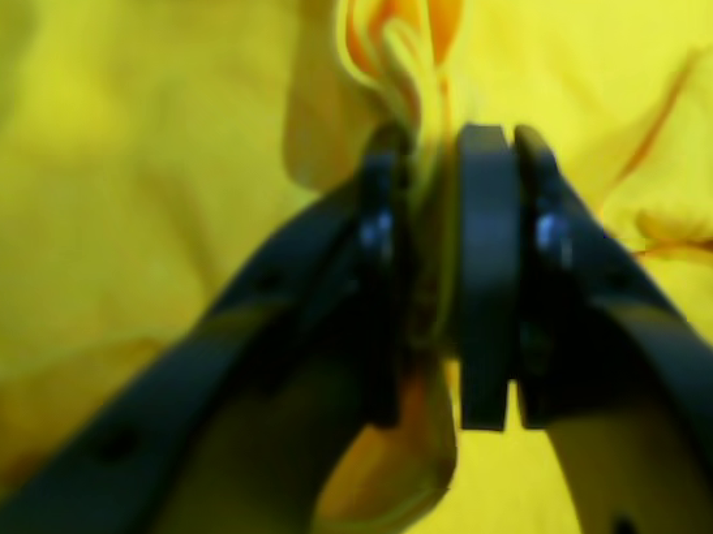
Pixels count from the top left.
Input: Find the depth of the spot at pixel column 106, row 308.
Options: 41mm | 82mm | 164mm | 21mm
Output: 164mm
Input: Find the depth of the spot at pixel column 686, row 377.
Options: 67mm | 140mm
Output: 67mm
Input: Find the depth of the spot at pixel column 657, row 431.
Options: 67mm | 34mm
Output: 67mm
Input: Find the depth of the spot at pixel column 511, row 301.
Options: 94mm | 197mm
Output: 94mm
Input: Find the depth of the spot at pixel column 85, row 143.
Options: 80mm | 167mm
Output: 167mm
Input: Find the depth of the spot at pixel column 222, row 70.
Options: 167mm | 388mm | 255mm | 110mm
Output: 167mm
